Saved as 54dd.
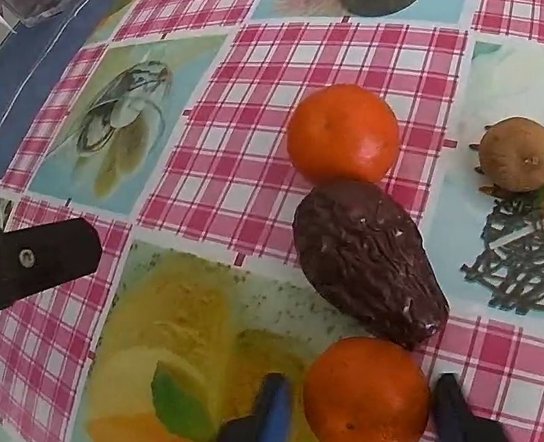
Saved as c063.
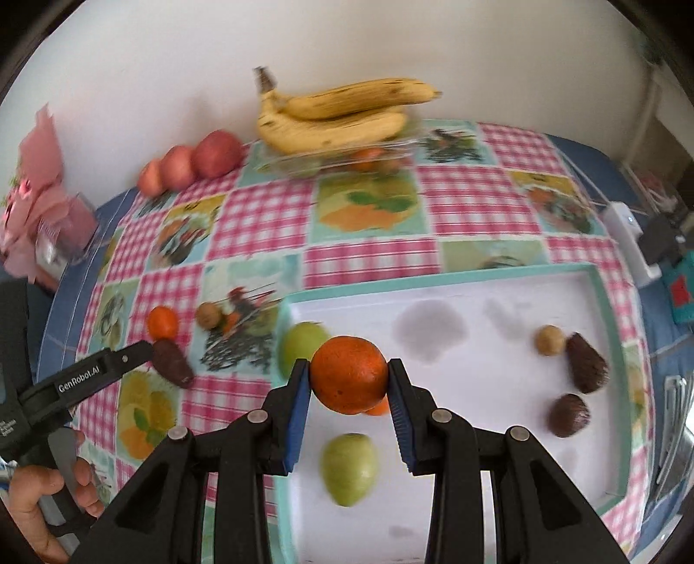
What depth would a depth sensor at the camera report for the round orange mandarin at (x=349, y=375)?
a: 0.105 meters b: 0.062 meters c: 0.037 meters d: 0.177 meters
a

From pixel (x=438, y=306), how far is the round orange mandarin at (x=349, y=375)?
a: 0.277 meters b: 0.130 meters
b

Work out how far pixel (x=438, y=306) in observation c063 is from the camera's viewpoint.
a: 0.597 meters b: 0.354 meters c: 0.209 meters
c

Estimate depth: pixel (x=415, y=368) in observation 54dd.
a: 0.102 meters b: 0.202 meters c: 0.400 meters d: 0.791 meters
a

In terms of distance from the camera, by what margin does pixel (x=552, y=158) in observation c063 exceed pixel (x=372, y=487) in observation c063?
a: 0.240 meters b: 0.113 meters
b

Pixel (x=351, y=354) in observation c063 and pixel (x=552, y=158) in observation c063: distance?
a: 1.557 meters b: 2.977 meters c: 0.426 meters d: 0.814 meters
c

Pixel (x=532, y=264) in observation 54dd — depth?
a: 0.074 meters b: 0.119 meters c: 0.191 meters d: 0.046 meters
b

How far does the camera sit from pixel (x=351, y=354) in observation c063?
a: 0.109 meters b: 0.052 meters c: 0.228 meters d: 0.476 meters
a

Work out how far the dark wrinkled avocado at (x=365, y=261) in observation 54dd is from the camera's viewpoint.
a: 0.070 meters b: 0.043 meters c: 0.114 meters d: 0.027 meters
c

